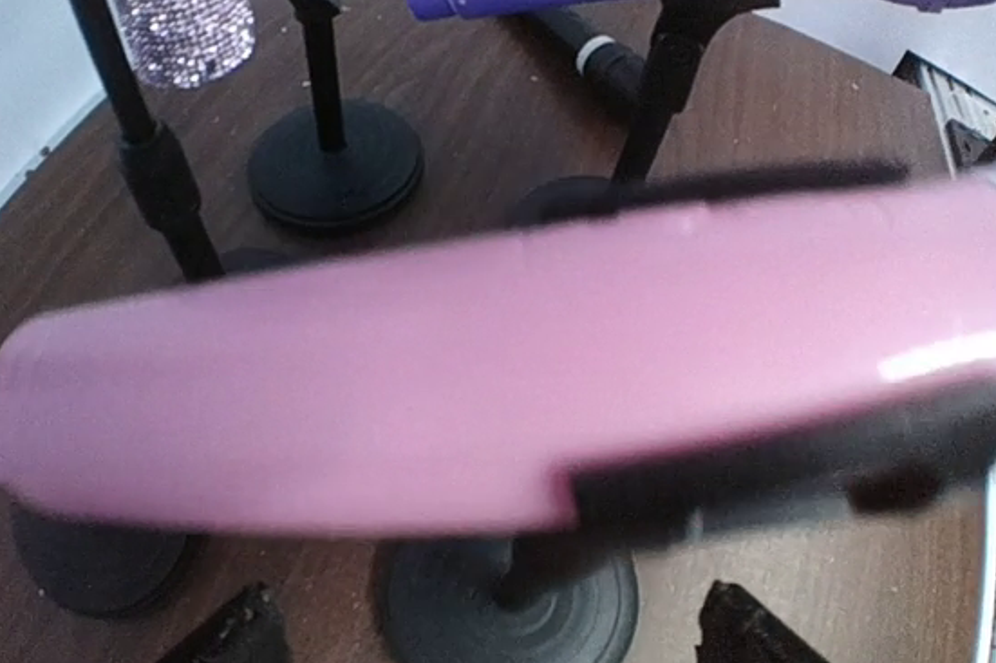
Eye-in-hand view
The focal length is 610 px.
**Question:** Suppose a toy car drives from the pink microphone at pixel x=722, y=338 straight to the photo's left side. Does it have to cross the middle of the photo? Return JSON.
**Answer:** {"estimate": "yes"}

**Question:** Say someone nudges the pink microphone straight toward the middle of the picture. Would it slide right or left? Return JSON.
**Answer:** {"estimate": "left"}

